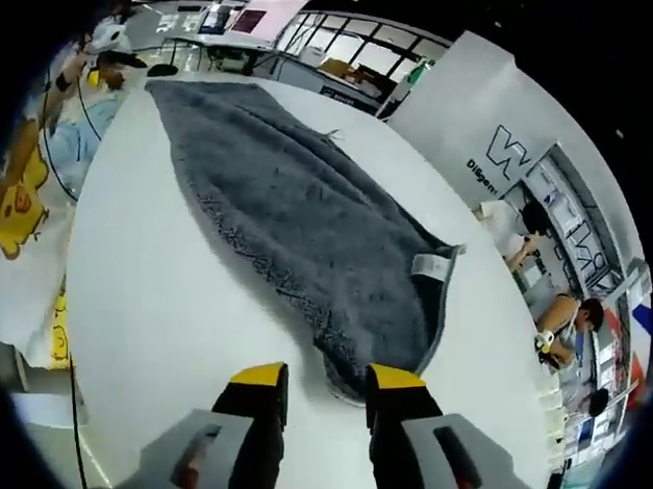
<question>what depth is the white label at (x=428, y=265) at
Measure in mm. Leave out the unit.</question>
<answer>243</answer>
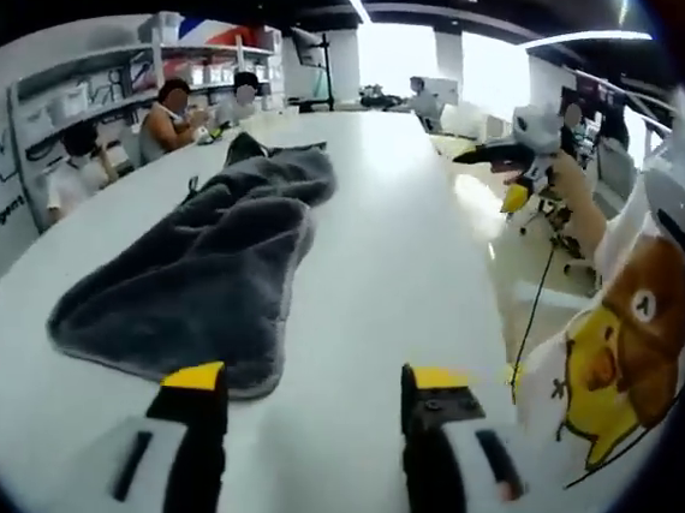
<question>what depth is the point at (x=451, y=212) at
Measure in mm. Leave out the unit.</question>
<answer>387</answer>
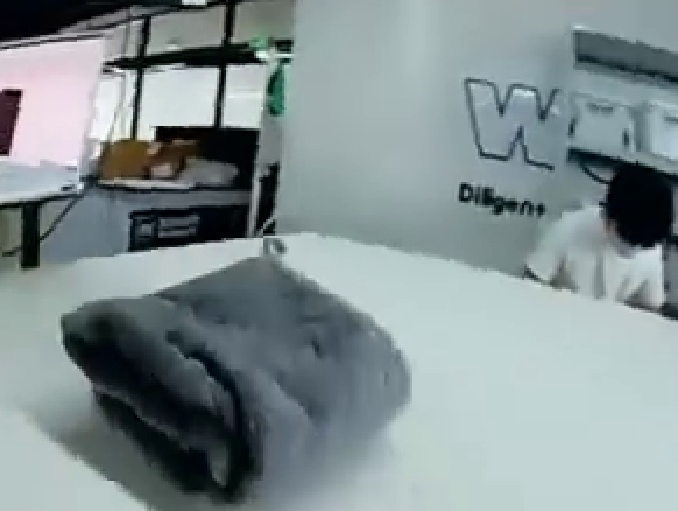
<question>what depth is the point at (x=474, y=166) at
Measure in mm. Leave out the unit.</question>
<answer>2781</answer>
